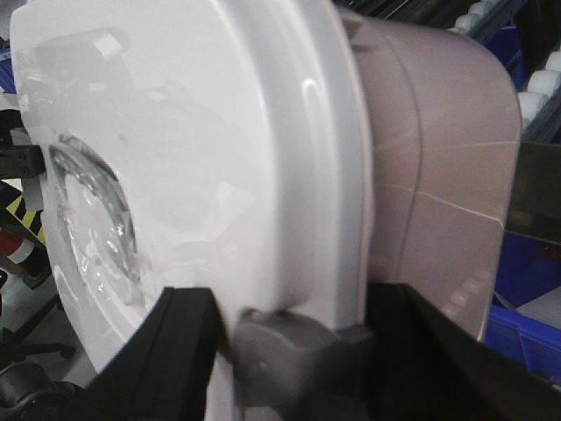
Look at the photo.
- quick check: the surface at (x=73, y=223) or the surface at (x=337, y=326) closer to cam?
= surface at (x=337, y=326)
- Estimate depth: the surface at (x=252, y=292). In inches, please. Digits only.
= 3.7
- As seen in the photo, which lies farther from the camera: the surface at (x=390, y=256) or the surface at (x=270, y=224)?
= surface at (x=390, y=256)
